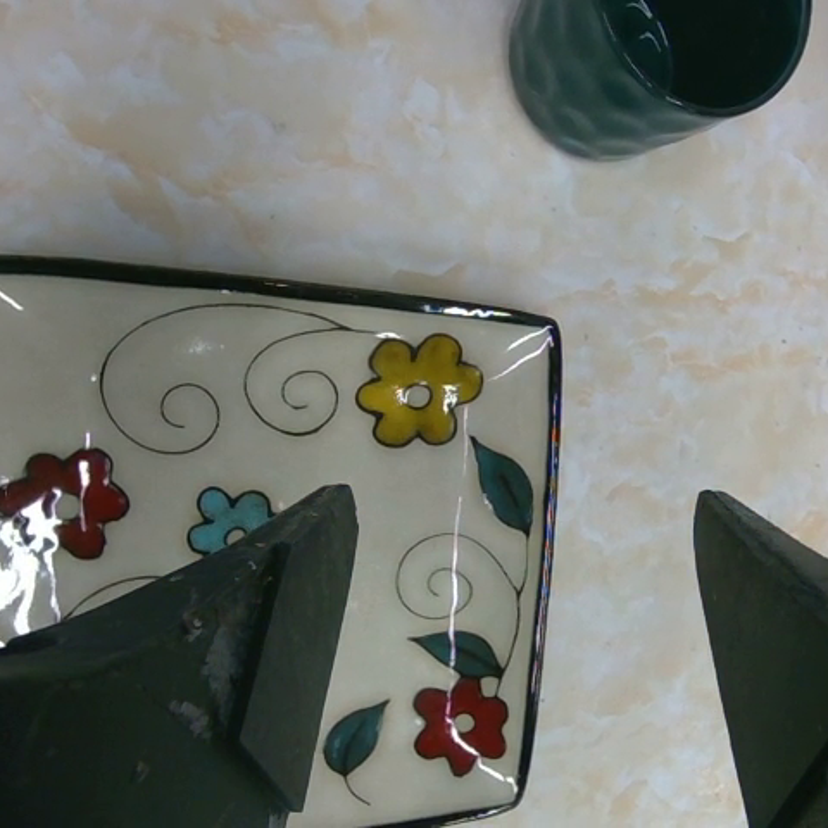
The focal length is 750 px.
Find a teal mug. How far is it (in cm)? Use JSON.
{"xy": [697, 64], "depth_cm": 31.3}
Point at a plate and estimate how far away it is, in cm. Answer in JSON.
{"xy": [164, 397], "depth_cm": 26.2}
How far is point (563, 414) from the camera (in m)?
0.33
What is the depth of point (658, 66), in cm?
32.9
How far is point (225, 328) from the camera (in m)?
0.26
